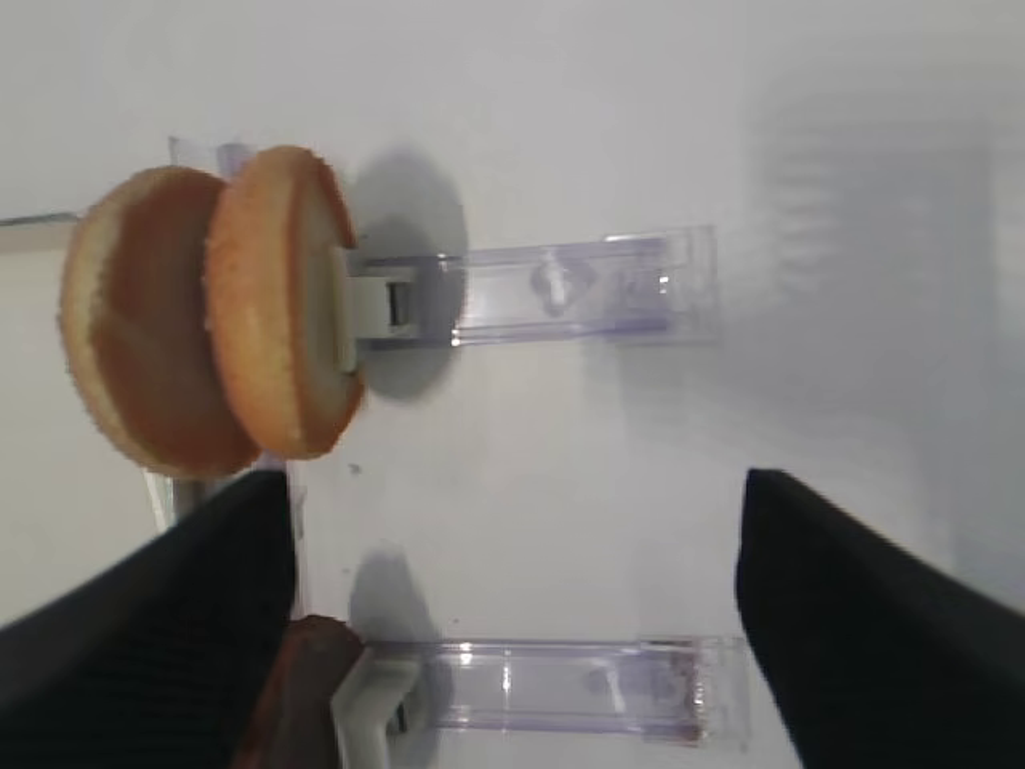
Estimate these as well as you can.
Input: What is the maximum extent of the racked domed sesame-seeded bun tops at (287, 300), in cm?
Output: I make the racked domed sesame-seeded bun tops at (287, 300) about 8.4 centimetres.
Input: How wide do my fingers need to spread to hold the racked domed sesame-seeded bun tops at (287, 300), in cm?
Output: My estimate is 3.9 centimetres.
